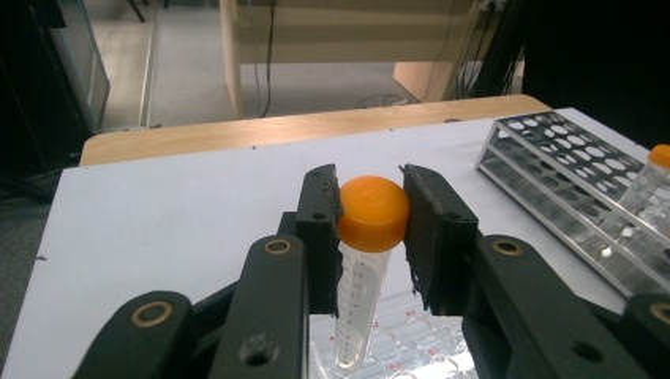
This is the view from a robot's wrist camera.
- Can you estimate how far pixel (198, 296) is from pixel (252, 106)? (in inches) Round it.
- 67 inches
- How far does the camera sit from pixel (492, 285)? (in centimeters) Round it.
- 7 centimeters
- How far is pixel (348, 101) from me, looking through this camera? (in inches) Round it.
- 82 inches
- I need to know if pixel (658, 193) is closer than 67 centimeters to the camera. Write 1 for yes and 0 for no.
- 1
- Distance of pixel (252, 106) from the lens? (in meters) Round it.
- 1.85 meters
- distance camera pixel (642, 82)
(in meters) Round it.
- 1.05 meters
